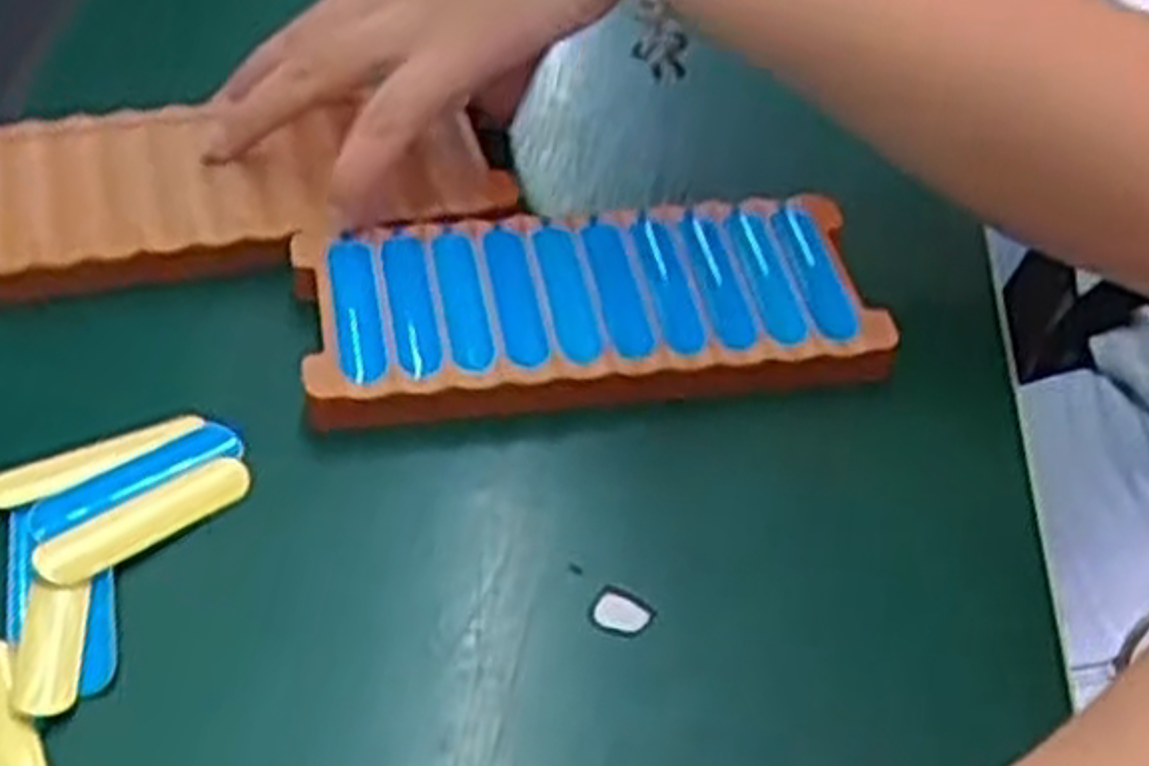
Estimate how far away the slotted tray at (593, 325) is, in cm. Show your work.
Edge pixels: (301, 368), (892, 317)
True size: about 18.5 cm
Size in the image = sqrt((892 - 301)^2 + (368 - 317)^2) = 593 px
Focal length: about 1460 px
Distance = focal length * true size / size in the image = 1460 * 18.5 / 593 = 45.5 cm
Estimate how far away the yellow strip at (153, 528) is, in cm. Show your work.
Edge pixels: (36, 577), (248, 469)
True size: about 6.4 cm
Size in the image = sqrt((248 - 36)^2 + (577 - 469)^2) = 238 px
Distance = focal length * true size / size in the image = 1460 * 6.4 / 238 = 39.3 cm
